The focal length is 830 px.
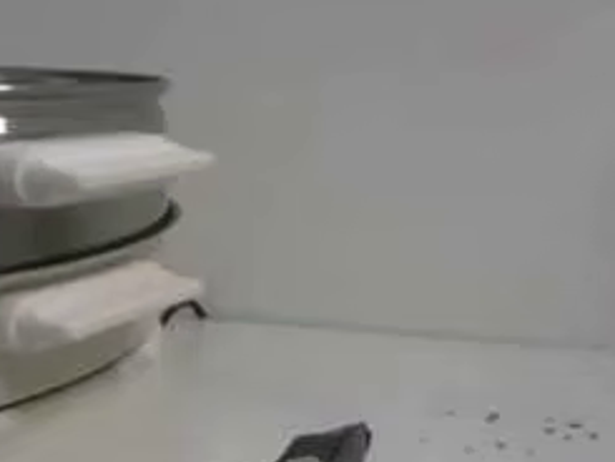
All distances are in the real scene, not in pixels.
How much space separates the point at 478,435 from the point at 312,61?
34.6cm

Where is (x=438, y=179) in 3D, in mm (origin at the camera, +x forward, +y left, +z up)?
(692, -110, 43)

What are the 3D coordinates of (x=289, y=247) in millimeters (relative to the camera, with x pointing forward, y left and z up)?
(748, 12, -14)

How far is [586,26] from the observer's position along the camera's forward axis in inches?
24.71

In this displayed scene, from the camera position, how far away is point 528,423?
53.6cm

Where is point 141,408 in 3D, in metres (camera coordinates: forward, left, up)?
(0.441, 0.080, -0.089)

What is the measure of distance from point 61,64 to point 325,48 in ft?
0.785

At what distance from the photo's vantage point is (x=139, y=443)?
441mm

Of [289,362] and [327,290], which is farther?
[327,290]

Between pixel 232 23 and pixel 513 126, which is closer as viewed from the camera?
pixel 513 126

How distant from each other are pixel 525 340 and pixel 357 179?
19.9 cm

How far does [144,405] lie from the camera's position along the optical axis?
0.444 meters

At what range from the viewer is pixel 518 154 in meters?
0.665

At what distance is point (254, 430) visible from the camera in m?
0.551

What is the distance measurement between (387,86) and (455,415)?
0.281m

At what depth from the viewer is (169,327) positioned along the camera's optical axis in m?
0.761

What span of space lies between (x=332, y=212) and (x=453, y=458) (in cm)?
28.7

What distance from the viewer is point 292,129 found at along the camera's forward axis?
2.382ft

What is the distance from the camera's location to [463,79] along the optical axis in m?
0.669

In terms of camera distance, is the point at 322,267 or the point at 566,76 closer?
the point at 566,76

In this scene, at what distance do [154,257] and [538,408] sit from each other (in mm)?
288
